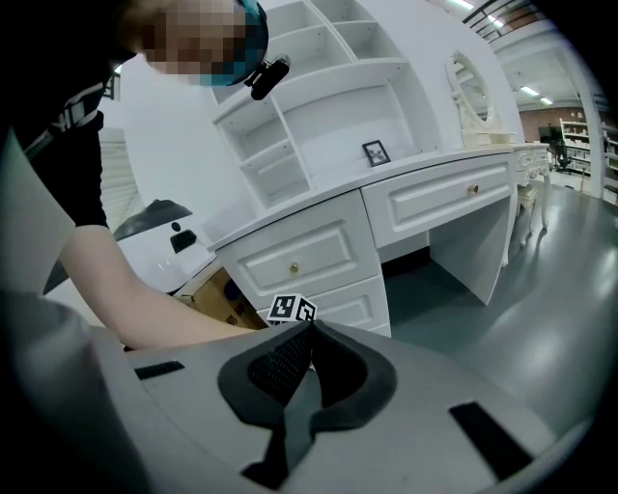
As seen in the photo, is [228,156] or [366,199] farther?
[228,156]

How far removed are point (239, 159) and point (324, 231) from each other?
0.628 metres

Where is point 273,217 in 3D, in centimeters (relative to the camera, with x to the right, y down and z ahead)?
(-7.8, -6.4, 29.9)

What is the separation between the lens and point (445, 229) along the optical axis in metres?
0.722

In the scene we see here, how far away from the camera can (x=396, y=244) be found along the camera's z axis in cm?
98.5

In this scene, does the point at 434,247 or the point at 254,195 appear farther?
the point at 434,247

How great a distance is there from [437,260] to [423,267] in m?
0.131

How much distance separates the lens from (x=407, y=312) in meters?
0.728

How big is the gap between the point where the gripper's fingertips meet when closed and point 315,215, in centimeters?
22.7

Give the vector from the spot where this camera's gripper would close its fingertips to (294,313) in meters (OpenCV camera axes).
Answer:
(-0.027, 0.078, 0.170)

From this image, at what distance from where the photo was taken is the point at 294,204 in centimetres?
28.8

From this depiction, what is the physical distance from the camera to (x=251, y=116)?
22.09 inches

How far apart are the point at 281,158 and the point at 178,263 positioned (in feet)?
2.529

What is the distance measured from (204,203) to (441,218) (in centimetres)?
127.7

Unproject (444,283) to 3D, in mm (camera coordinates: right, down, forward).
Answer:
(881, 234, 750)

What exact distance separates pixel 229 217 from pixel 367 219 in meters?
0.952

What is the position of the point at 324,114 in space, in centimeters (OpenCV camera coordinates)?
(8.0, -77.1, 66.7)

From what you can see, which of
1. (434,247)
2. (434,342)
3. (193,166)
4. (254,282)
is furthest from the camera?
(434,247)

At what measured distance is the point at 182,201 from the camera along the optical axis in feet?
2.915

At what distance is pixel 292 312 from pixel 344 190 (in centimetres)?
26.5

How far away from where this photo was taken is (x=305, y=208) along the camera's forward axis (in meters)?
0.294

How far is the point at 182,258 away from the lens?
56.3 centimetres

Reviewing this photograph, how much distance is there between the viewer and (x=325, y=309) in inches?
16.07

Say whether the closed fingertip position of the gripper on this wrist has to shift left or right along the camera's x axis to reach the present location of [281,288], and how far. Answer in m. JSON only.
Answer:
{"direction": "left", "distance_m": 0.073}

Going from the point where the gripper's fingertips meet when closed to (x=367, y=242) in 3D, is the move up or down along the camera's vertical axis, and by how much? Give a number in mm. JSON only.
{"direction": "up", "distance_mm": 65}

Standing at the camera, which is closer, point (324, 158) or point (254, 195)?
point (254, 195)

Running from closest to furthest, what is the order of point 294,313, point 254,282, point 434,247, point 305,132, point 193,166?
point 294,313
point 254,282
point 305,132
point 193,166
point 434,247
